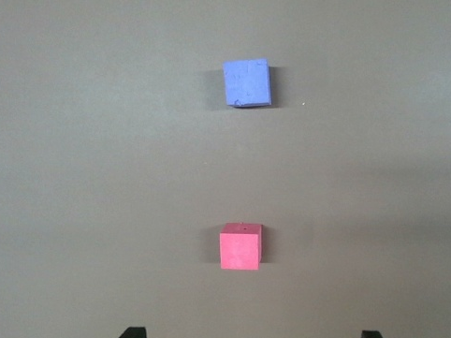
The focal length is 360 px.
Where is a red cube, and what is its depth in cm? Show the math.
Location: (240, 246)
Opposite edges: (240, 223), (240, 270)
Span in the image = 270 - 223 = 47 px
True span ≈ 7.6 cm
Depth = focal length · true span / span in the image = 360 · 7.6 / 47 = 58.2 cm
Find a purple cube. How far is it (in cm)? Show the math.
Location: (246, 83)
Opposite edges: (245, 60), (248, 106)
Span in the image = √((248 - 245)² + (106 - 60)²) = 46 px
True span ≈ 6.2 cm
Depth = focal length · true span / span in the image = 360 · 6.2 / 46 = 48.5 cm
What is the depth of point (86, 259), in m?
0.641
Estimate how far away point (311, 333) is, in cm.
65.7
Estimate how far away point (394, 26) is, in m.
0.534
